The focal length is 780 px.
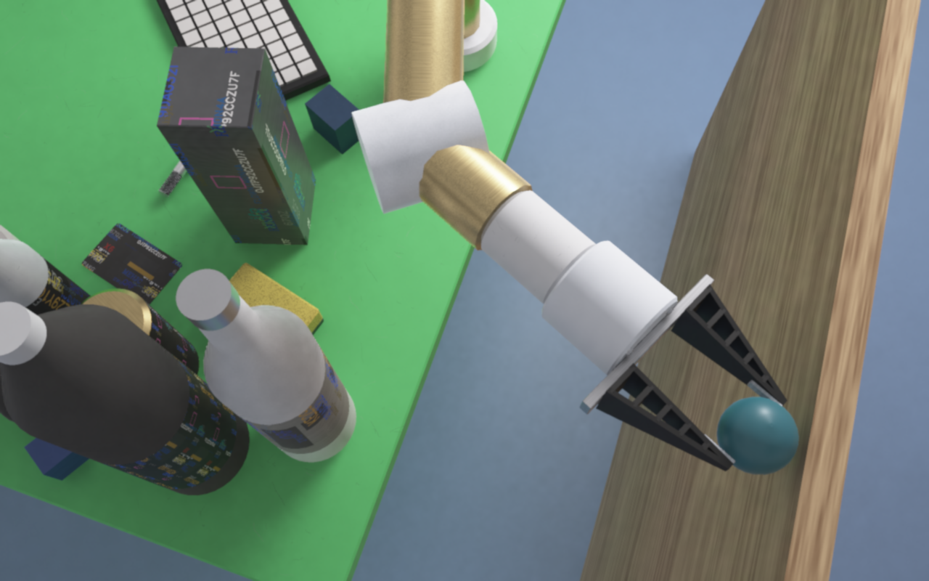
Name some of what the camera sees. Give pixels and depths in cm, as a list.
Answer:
- box (239, 142): 60.2 cm
- block (333, 118): 77.2 cm

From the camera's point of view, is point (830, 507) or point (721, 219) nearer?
point (830, 507)

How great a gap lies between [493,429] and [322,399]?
796 millimetres

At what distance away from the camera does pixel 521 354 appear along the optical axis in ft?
4.55

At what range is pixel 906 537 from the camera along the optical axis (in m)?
1.26

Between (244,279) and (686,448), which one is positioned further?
(244,279)

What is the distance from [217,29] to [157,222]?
23.1 centimetres

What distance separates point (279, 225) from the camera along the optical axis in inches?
28.79

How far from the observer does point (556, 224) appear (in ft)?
1.43

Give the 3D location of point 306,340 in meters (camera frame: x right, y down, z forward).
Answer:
(-0.106, 0.033, 0.527)

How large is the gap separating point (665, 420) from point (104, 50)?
2.467ft

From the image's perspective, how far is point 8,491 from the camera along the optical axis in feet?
4.31

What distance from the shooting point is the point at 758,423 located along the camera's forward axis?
39.0 centimetres

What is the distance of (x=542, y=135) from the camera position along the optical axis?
1557 millimetres

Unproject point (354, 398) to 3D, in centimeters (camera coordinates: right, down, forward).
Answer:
(-10.0, 9.8, 71.0)

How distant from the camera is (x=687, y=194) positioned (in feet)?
4.64

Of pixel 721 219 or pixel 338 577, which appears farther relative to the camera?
pixel 721 219

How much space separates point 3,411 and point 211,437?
0.659 ft
